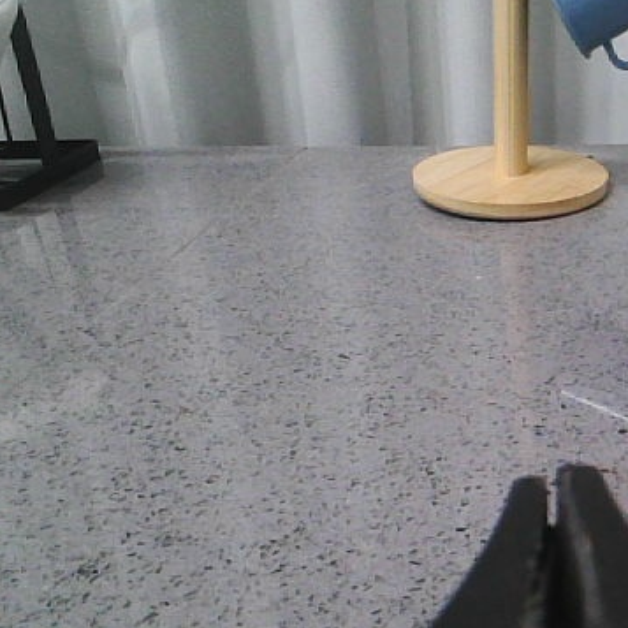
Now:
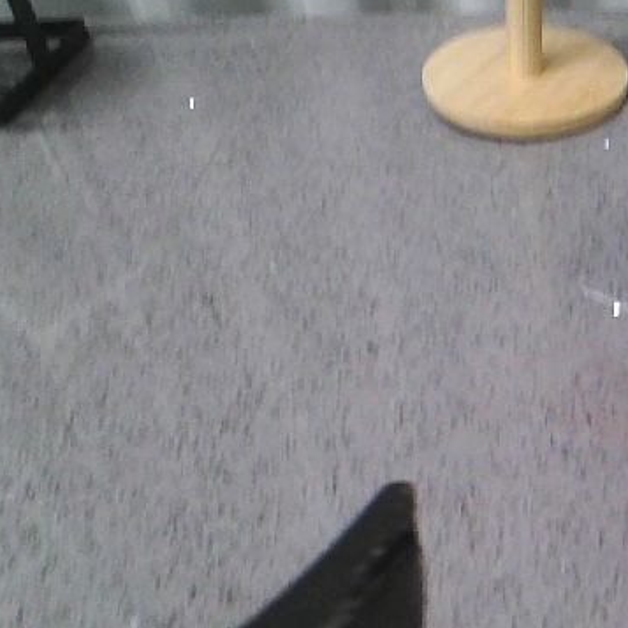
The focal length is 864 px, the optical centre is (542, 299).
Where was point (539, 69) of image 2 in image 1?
[523, 170]
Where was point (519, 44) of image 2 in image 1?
[505, 146]
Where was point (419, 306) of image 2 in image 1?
[396, 328]
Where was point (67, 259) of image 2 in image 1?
[47, 296]
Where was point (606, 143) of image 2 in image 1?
[586, 223]
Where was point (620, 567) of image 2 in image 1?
hidden
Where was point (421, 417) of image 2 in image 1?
[391, 405]
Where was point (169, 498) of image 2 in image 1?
[118, 464]
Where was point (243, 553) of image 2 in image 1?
[191, 505]
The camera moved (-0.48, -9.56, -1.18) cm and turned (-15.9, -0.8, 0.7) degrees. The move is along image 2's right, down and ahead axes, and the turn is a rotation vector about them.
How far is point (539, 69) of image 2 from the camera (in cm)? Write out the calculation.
In image 1: (523, 170)
Lens distortion: small
Without the rotation = (523, 170) rotated by (15.9, 0.8, -0.7) degrees = (531, -93)
Disparity in y = -93 - 69 = -162 px
Pixels from centre = -93 - 299 = -392 px
Depth = (focal length · move down - pixels from centre · move ahead) / disparity = (864 · (-9.56) - (-392) · (-1.18)) / (-162) = (-8259.84 - 462.56) / (-162) = -8722.4 / (-162) = 53.8 cm
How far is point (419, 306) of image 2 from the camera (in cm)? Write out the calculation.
In image 1: (396, 328)
Lens distortion: small
Without the rotation = (396, 328) rotated by (15.9, 0.8, -0.7) degrees = (403, 86)
Disparity in y = 86 - 306 = -220 px
Pixels from centre = 86 - 299 = -213 px
Depth = (focal length · move down - pixels from centre · move ahead) / disparity = (864 · (-9.56) - (-213) · (-1.18)) / (-220) = (-8259.84 - 251.34) / (-220) = -8511.18 / (-220) = 38.7 cm
